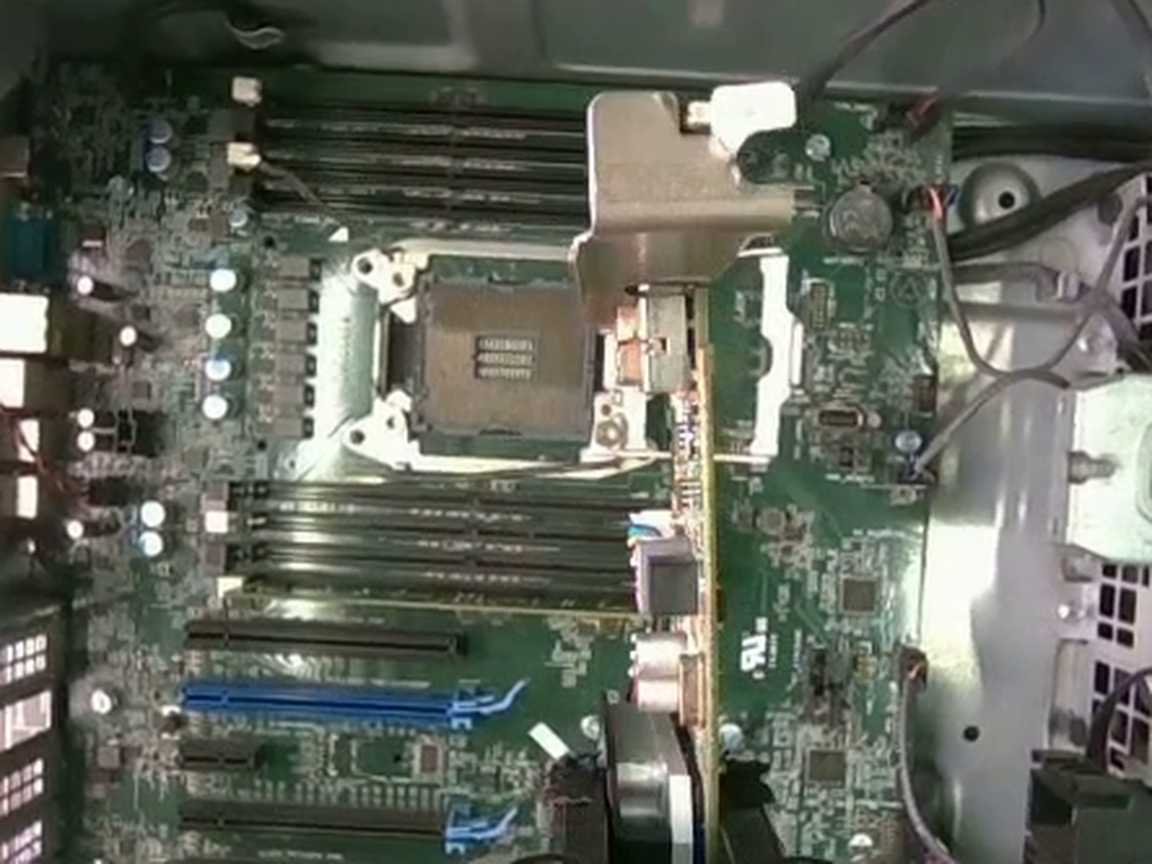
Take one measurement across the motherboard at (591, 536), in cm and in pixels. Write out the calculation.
Real size ≈ 27.8 cm
Edge pixels: (70, 530), (923, 541)
Apparent size = √((923 − 70)² + (541 − 530)²) = 853 px
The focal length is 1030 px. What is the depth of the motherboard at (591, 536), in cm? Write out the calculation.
Depth = focal length × real size / apparent size = 1030 × 27.8 / 853 = 33.6 cm
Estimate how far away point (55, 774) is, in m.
0.34
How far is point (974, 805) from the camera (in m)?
0.36
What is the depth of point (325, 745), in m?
0.34
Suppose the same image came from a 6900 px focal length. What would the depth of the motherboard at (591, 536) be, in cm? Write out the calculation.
Depth = focal length × real size / apparent size = 6900 × 27.8 / 853 = 224.9 cm
